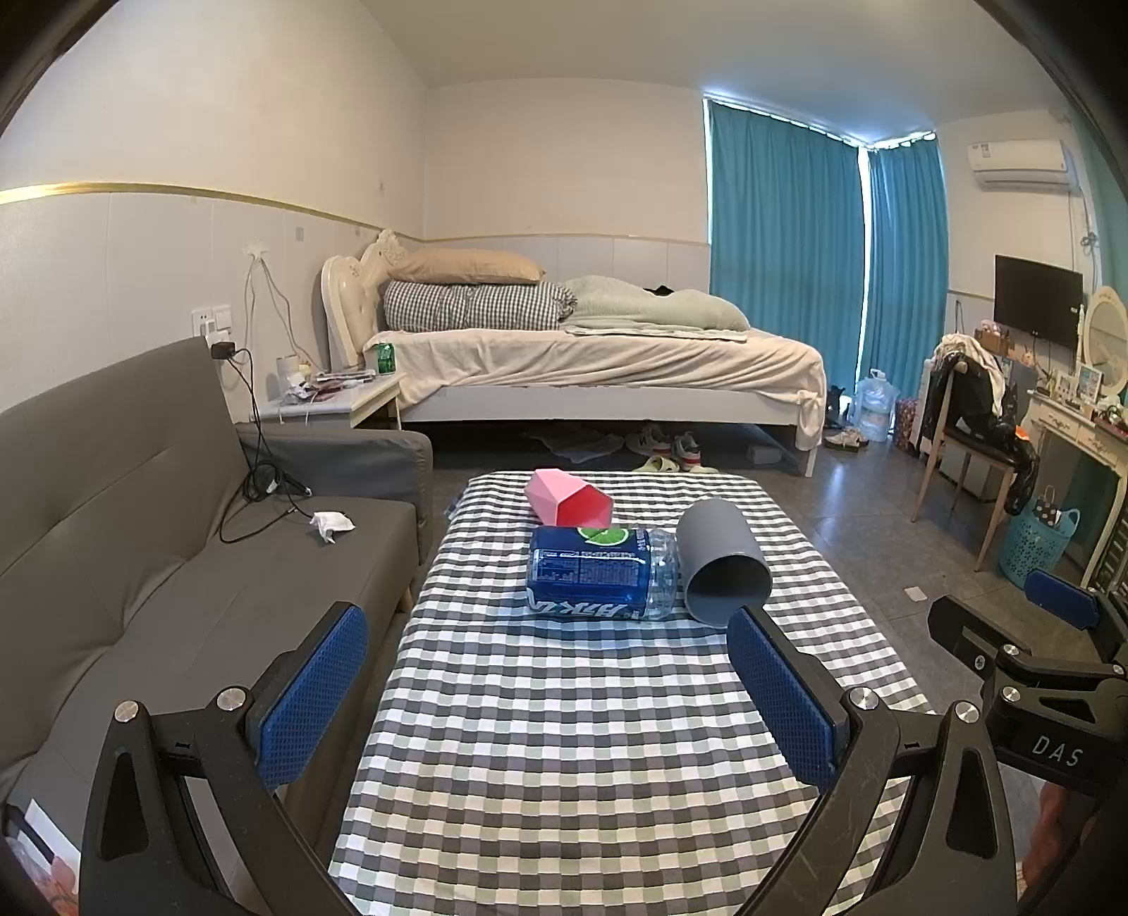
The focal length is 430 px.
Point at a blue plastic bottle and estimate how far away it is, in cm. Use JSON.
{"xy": [612, 573], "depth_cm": 30.2}
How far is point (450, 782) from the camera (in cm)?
19.9
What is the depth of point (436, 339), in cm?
164.1
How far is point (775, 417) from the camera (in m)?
1.678
